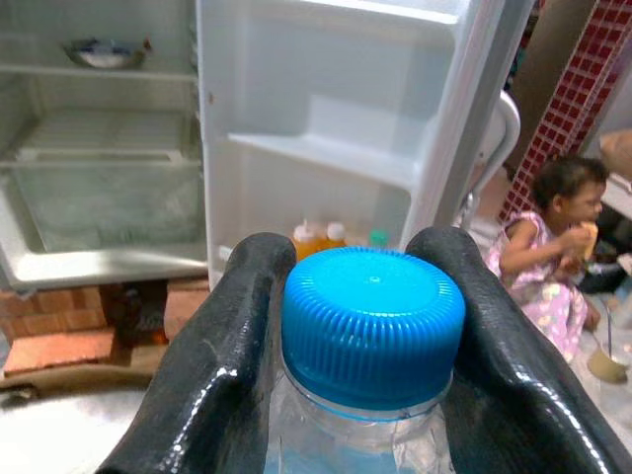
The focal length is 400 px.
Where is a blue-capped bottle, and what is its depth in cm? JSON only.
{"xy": [371, 318], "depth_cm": 6.1}
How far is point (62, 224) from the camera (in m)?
0.874
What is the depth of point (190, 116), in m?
1.000
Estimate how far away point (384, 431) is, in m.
0.068
